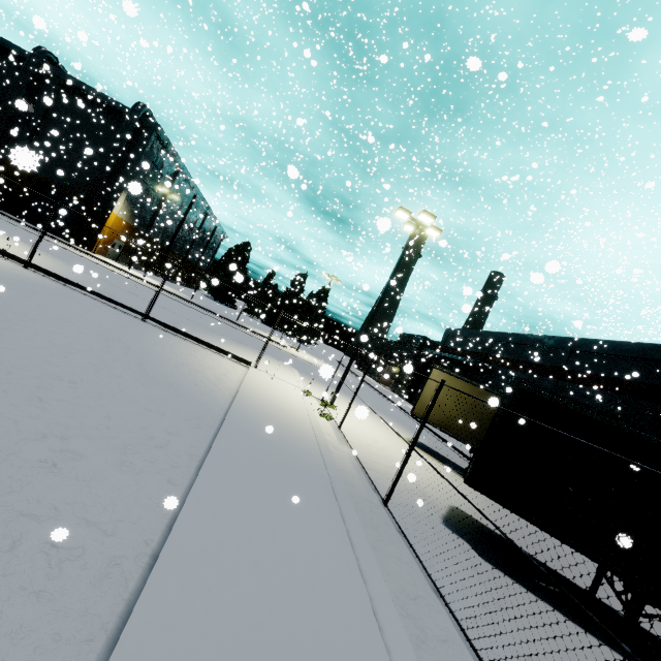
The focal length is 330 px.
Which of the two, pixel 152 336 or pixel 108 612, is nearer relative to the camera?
pixel 108 612

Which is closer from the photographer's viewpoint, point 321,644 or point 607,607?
point 321,644

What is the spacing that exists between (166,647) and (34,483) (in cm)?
232

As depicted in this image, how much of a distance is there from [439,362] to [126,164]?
1670 inches

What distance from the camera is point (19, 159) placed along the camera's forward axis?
8.03ft

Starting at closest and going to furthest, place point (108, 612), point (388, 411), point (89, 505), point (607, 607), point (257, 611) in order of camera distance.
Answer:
point (108, 612) < point (257, 611) < point (89, 505) < point (607, 607) < point (388, 411)

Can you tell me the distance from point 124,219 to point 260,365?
3447 cm

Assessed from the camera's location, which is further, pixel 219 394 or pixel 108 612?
pixel 219 394

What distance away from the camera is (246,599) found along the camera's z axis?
3.21 meters

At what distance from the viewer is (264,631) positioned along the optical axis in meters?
2.98

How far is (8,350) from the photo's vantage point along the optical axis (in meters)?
6.16

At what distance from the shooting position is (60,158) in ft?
115

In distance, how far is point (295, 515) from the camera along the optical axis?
16.5 ft

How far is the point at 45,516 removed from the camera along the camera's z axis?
322cm

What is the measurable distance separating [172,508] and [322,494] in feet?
9.88

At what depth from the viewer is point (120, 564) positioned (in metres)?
3.11

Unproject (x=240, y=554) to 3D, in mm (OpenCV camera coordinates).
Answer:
(-1018, 2520, 3725)

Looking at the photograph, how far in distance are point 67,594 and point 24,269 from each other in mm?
15659

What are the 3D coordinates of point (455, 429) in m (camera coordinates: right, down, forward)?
(5.86, 4.60, 15.42)

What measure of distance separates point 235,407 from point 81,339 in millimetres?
4392

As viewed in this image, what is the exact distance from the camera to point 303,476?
6469mm

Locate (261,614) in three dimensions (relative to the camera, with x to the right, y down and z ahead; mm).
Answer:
(-647, 2672, 3115)

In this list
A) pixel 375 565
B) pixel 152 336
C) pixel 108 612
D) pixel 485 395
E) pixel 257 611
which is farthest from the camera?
pixel 485 395
